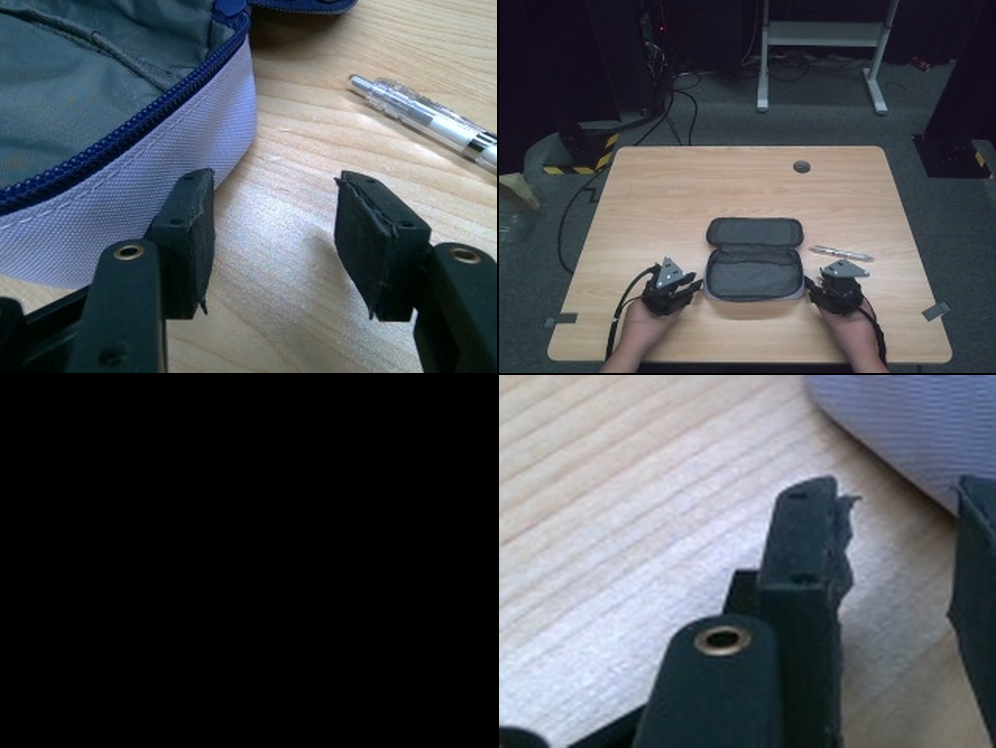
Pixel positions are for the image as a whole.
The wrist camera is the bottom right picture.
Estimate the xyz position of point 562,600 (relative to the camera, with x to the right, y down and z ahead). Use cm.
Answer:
(-3.2, 0.7, 12.6)

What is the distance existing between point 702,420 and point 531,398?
3.8 centimetres

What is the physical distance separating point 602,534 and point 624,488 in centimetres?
1.1

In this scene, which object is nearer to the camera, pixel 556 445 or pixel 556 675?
pixel 556 675

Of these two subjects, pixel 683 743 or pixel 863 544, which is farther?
pixel 863 544

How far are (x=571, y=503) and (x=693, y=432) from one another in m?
0.028

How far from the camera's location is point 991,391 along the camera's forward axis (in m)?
0.084

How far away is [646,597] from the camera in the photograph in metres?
0.125

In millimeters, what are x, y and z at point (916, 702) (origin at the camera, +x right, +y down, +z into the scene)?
(28, 23, 110)

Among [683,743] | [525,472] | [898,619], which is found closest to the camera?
[683,743]

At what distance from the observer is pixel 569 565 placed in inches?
5.08

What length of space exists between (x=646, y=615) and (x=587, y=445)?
4.1cm

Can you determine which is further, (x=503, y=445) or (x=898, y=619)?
(x=503, y=445)

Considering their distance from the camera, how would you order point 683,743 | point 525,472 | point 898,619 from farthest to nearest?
point 525,472
point 898,619
point 683,743

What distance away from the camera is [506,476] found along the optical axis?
14.0 cm

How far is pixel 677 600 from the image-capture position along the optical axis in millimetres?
124

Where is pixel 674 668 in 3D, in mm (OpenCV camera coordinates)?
(-7, 10, 69)

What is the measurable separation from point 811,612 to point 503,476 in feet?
0.288

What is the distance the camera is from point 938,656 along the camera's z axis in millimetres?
113

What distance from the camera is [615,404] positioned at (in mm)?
145

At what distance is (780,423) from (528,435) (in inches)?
2.05

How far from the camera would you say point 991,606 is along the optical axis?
77mm

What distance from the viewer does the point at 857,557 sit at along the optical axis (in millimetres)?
123
